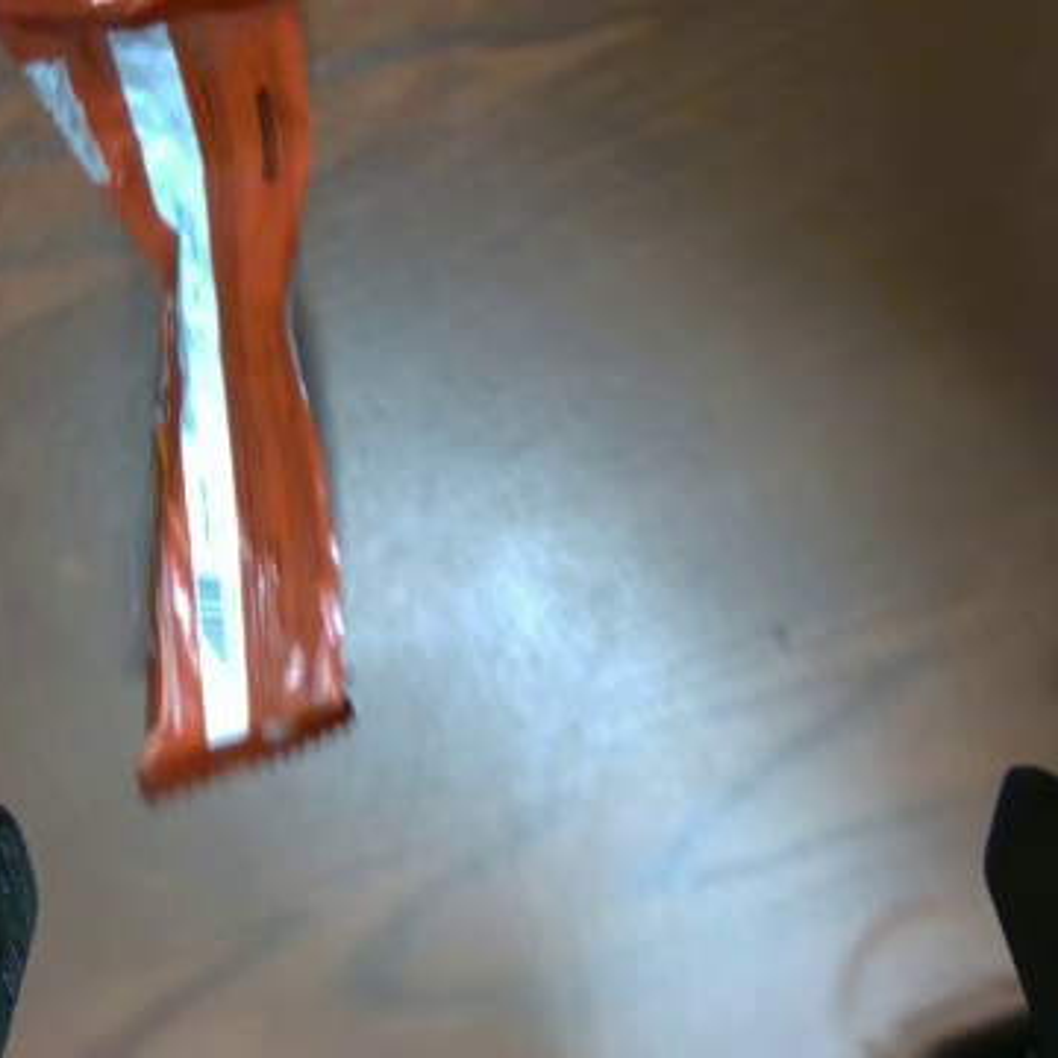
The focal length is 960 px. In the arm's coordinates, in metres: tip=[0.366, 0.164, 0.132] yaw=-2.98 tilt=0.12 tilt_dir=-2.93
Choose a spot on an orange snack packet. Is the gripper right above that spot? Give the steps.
Orange snack packet: at (166, 77)
Spot straight below the gripper: (417, 429)
Error right in the image ≈ -0.047 m
Error up in the image ≈ 0.074 m
Image right, in the arm's axes = (cos(yaw), sin(yaw)) = (cos(-2.98), sin(-2.98)) = (-0.987, -0.161)
Image up, in the arm's axes = (-sin(yaw), cos(yaw)) = (0.161, -0.987)
Move = error right · image right + error up · image up = -0.047 · (-0.987, -0.161) + 0.074 · (0.161, -0.987) = (0.058, -0.065) m
New position = tip + move = (0.366, 0.164) + (0.058, -0.065) = (0.424, 0.099) m
Distance to move = √(0.058² + (-0.065)²) = 0.087 m
Lined up (within 0.02 m)? 0.087 ≥ 0.02, so no
